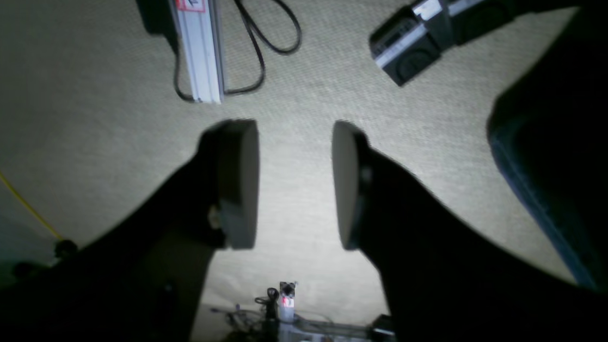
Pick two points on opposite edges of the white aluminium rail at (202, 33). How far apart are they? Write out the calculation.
Real span ≈ 8.0 cm
Edge pixels: (178, 38), (218, 31)
Span in the image = √((218 - 178)² + (38 - 31)²) = 41 px
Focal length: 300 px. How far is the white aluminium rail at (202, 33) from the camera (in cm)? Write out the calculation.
Distance = focal length · real span / span in the image = 300 · 8.0 / 41 = 58.5 cm
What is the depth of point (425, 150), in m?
0.76
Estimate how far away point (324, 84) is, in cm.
68.1
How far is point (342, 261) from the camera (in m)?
1.11
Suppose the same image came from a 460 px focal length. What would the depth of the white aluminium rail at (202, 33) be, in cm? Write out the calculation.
Distance = focal length · real span / span in the image = 460 · 8.0 / 41 = 89.8 cm
